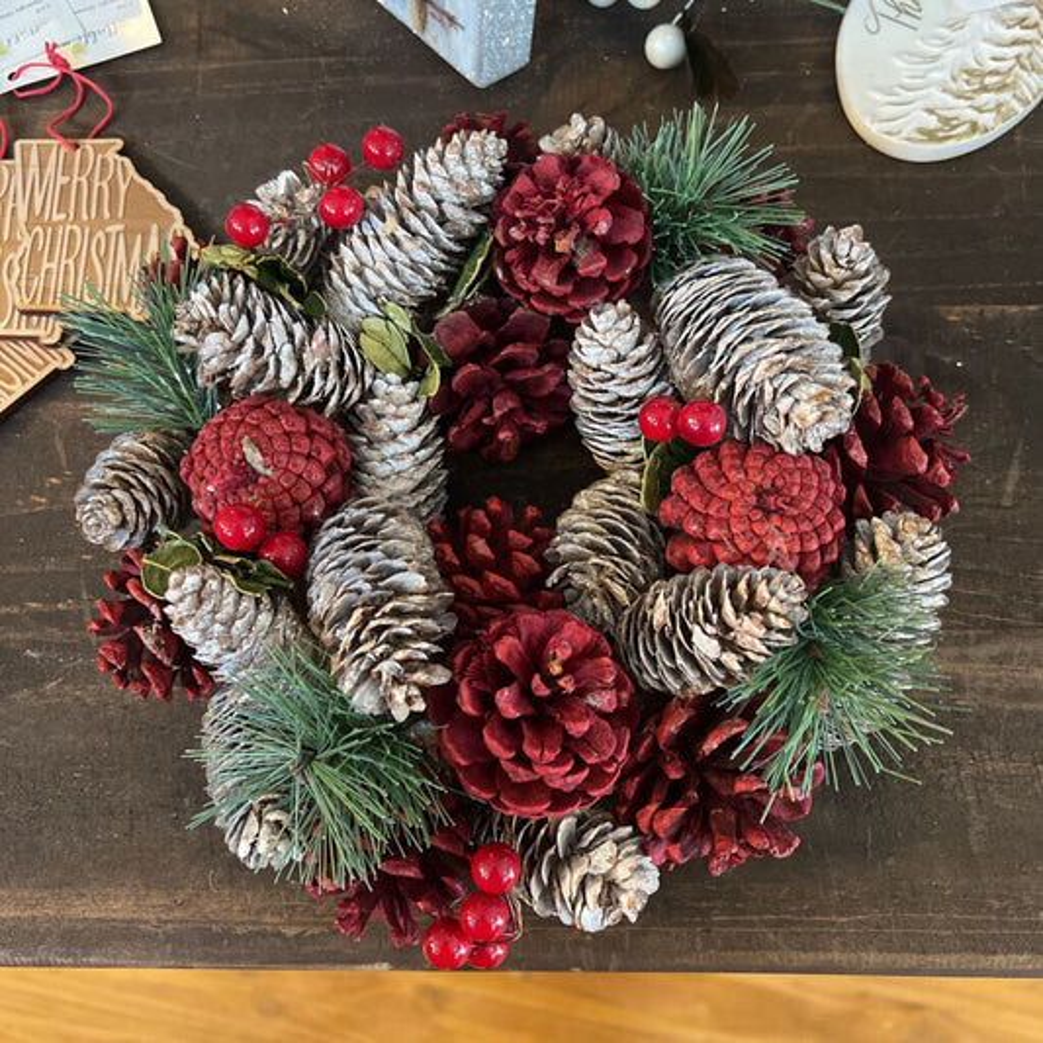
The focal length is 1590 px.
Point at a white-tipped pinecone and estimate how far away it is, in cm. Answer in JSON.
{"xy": [380, 607], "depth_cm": 43.4}
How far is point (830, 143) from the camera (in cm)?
59.3
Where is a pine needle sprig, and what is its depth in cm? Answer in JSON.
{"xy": [319, 771], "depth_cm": 42.9}
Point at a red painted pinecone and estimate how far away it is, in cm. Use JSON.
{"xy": [535, 715], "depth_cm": 42.2}
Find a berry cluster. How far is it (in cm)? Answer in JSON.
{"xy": [333, 181], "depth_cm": 48.6}
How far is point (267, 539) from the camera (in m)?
0.45
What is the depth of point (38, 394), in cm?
57.6
